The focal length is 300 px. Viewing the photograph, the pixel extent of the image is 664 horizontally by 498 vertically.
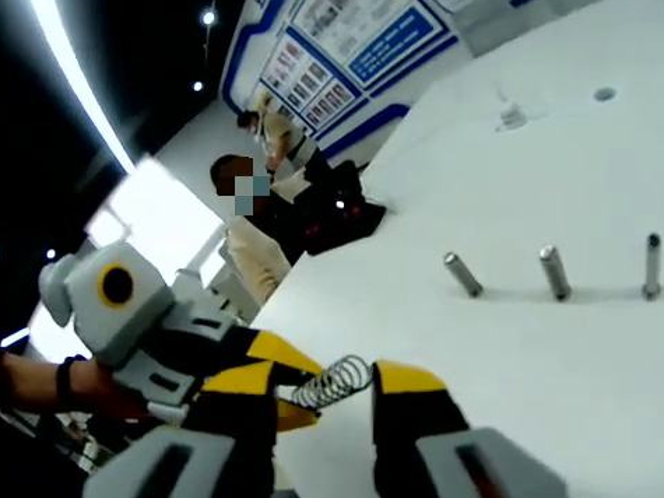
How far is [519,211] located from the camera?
281mm

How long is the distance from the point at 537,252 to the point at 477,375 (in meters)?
0.13

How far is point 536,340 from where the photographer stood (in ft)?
0.60

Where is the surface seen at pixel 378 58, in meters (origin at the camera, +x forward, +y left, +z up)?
(2.153, -0.415, 1.659)

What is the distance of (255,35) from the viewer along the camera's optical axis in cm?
260.9

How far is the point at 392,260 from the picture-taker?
426 millimetres

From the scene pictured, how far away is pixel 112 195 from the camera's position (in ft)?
11.33

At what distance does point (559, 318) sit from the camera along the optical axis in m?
0.17

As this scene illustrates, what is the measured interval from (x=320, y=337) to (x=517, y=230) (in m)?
0.31

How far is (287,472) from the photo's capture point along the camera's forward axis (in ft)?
0.86

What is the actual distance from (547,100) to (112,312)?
599 mm

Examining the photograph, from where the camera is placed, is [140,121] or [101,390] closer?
[101,390]

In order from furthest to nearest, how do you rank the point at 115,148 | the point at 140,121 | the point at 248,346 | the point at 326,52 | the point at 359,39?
the point at 140,121 > the point at 115,148 > the point at 326,52 > the point at 359,39 > the point at 248,346

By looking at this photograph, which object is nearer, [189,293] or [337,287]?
[337,287]

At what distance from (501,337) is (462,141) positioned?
16.12 inches

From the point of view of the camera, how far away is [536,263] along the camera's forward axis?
22.5 cm

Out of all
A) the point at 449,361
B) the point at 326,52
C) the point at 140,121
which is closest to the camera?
the point at 449,361

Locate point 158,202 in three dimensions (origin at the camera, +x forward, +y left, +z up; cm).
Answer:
(376.4, 256.6, 65.3)

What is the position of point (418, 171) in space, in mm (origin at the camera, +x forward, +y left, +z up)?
(561, -176, 155)

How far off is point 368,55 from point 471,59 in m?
0.94

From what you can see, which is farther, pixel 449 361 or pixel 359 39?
pixel 359 39

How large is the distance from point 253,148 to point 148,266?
4698 millimetres

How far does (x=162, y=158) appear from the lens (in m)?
3.80
